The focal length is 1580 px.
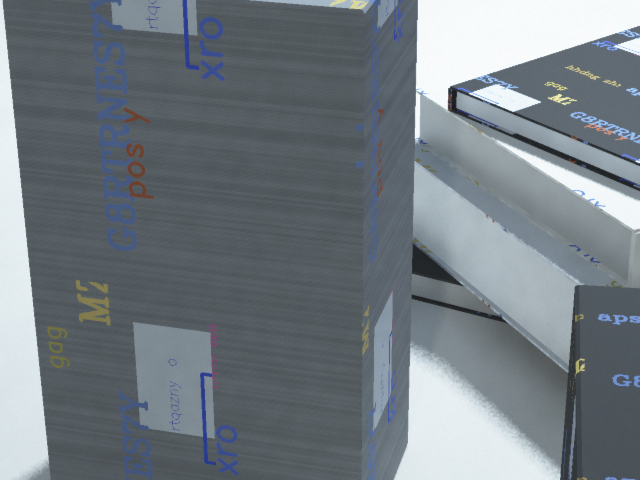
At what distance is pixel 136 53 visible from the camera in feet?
1.280

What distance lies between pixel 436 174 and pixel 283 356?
0.168m

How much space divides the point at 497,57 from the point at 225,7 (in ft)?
1.457

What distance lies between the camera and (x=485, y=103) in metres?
0.554

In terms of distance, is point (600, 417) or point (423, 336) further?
point (423, 336)

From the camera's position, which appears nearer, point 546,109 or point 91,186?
point 91,186

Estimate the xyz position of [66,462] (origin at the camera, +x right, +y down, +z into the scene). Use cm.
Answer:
(-7.3, 6.4, 45.5)

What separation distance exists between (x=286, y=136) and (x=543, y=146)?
16.9cm

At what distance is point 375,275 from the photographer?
1.365 ft

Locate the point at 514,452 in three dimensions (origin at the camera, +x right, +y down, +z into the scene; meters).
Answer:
(0.061, 0.066, 0.491)

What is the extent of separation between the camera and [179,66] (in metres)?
0.388

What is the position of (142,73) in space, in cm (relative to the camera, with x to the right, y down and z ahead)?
(-4.4, -4.1, 39.2)

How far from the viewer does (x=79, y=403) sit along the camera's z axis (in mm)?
444

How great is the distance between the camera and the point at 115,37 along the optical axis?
0.390 m

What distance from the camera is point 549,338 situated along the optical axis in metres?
0.521

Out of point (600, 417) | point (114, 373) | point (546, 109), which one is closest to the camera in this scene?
point (600, 417)

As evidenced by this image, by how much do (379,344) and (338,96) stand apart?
8.2 centimetres

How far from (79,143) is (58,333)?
59mm

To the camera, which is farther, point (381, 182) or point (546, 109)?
point (546, 109)

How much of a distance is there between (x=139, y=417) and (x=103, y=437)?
0.047 ft

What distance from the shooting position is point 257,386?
425 millimetres

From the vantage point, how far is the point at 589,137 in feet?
1.707

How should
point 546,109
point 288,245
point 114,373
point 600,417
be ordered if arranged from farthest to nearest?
point 546,109, point 114,373, point 288,245, point 600,417
